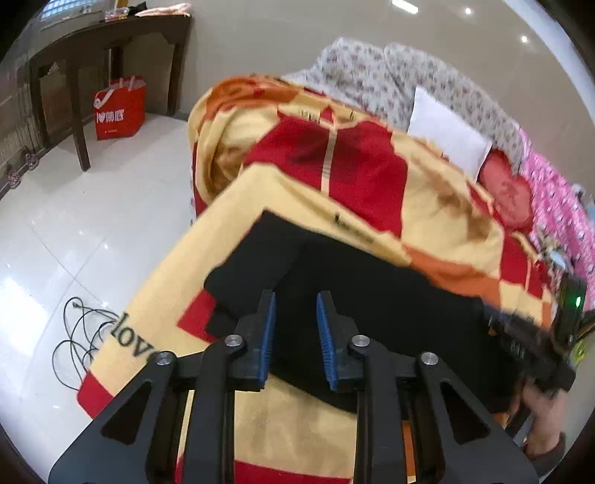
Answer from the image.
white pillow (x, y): column 445, row 133
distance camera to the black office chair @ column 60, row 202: black office chair not found
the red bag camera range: 87.4 cm
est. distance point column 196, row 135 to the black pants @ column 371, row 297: 41.7 cm
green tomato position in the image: not visible
